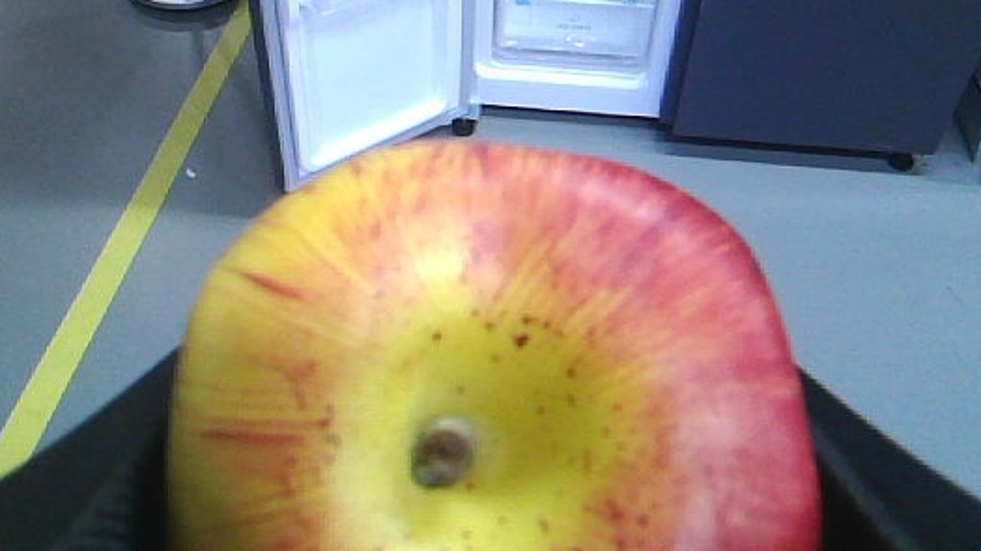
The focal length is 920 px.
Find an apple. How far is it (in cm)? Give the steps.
Location: (490, 396)
Edges: (174, 394), (800, 394)
Size in the image = 800 - 174 = 626 px
Physical size ≈ 5.9 cm
Depth = focal length * physical size / size in the image = 920 * 5.9 / 626 = 8.7 cm
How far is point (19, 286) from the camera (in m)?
1.45
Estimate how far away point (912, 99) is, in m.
1.62
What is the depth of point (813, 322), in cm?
144.4
